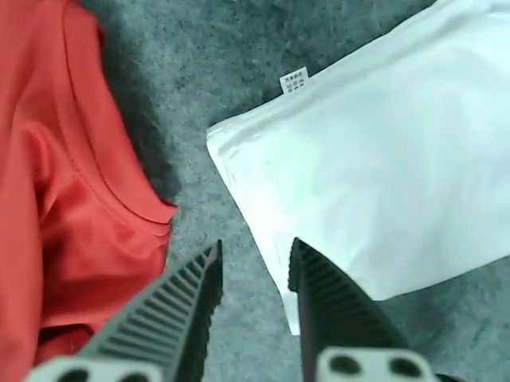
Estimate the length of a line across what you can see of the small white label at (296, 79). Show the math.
True span ~ 1.3 cm
Edges: (281, 86), (307, 75)
Apparent span = sqrt((307 - 281)**2 + (86 - 75)**2) = 28 px
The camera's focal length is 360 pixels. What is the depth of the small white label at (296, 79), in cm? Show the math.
Distance = focal length * true span / apparent span = 360 * 1.3 / 28 = 16.7 cm
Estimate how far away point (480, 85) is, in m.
0.17
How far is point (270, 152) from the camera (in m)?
0.18
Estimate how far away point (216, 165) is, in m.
0.18
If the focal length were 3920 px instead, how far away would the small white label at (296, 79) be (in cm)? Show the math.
Distance = focal length * true span / apparent span = 3920 * 1.3 / 28 = 182.0 cm
